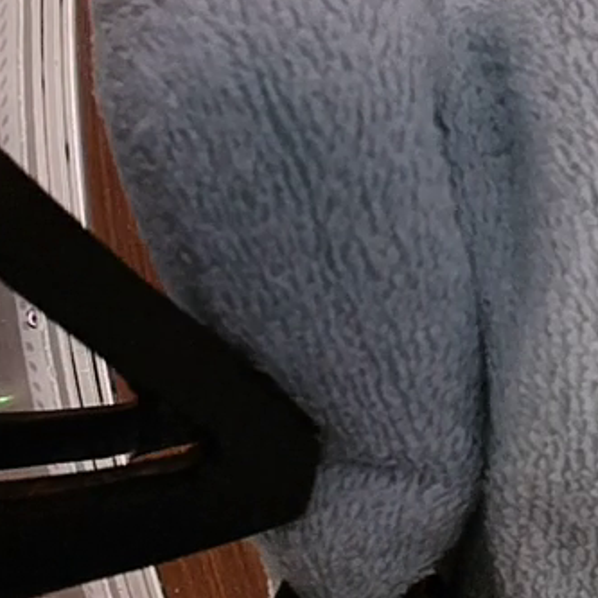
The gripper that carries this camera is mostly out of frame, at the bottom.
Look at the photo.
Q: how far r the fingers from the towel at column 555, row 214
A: 69 millimeters
